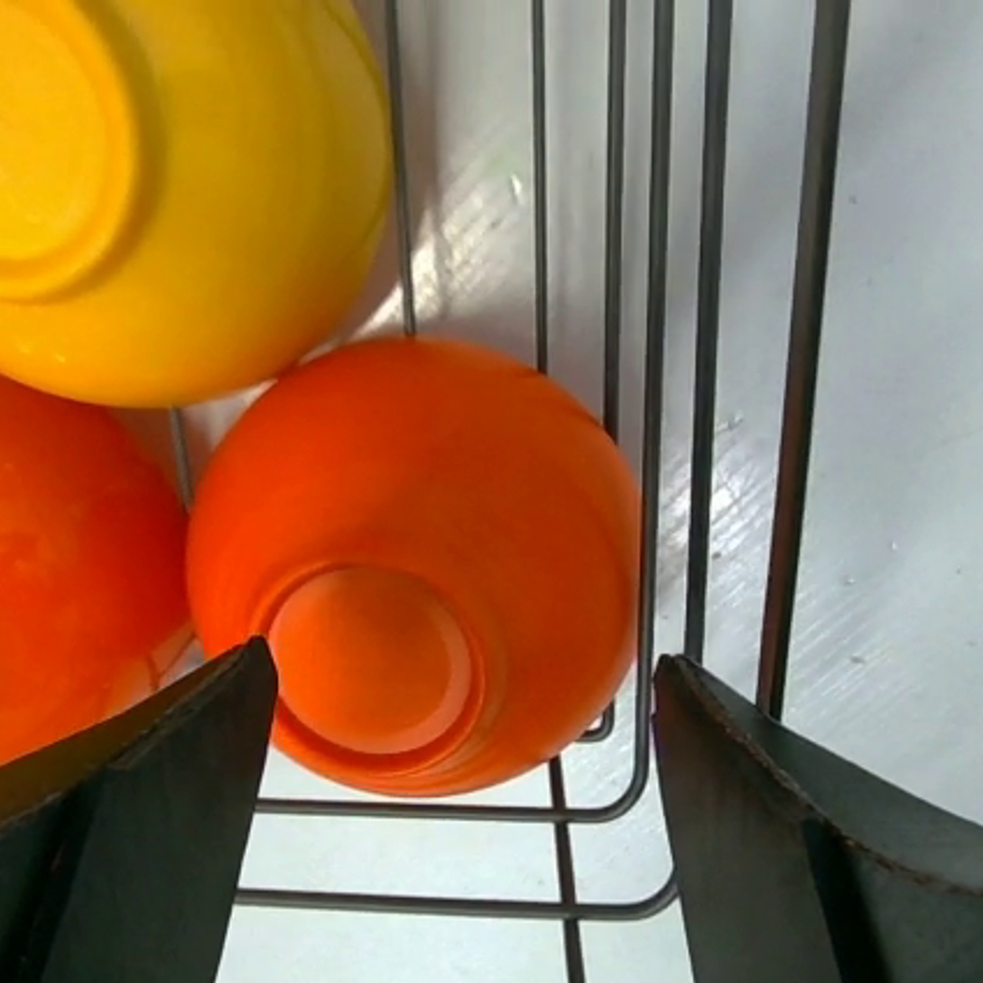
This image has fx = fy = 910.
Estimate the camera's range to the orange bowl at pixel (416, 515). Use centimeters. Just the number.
17
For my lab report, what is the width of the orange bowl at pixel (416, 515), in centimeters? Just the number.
10
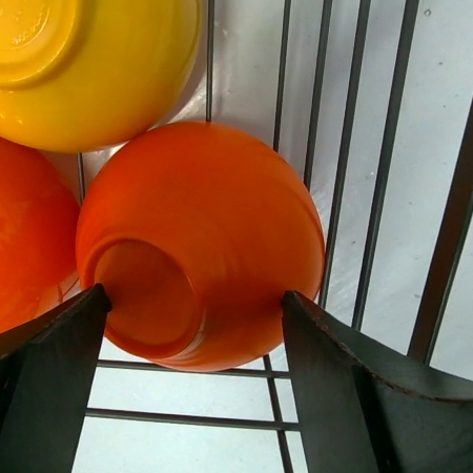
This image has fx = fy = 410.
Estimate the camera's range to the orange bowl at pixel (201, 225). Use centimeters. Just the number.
14
